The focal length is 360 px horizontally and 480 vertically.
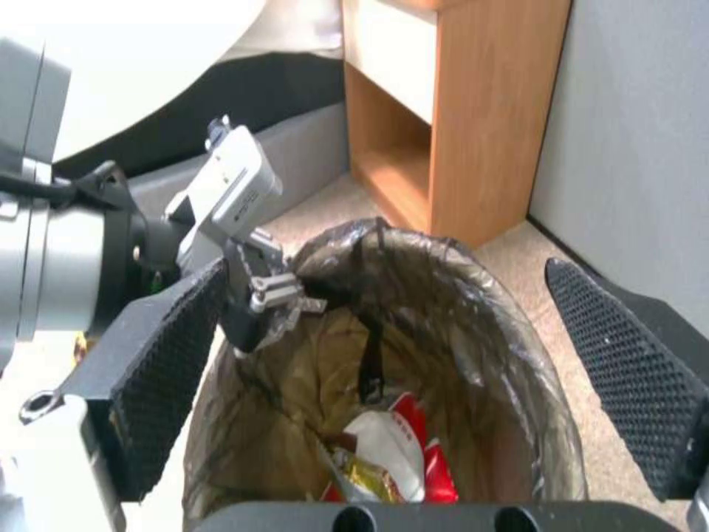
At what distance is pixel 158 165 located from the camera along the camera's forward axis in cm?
85.8

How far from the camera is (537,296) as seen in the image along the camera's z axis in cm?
77.2

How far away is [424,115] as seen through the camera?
67.1 cm

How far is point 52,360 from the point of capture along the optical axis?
778 millimetres

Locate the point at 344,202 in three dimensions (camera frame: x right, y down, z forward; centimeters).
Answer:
(-2.7, -13.6, 106.1)

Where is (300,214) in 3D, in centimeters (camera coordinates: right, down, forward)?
(-15.6, -10.9, 105.1)

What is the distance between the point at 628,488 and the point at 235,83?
954 mm

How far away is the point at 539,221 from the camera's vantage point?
2.917 ft

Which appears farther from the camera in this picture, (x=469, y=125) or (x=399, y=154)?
(x=399, y=154)

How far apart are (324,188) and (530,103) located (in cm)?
57.8

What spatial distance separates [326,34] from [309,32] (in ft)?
0.140

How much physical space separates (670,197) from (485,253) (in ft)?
1.132

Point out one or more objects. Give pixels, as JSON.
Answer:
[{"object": "gold wrapper", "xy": [362, 476]}]

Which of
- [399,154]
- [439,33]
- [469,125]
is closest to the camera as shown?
[439,33]

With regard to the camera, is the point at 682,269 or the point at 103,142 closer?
the point at 682,269

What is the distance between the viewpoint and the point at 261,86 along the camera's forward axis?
881mm

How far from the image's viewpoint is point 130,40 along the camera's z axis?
2.300ft

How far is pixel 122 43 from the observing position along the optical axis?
69.9cm
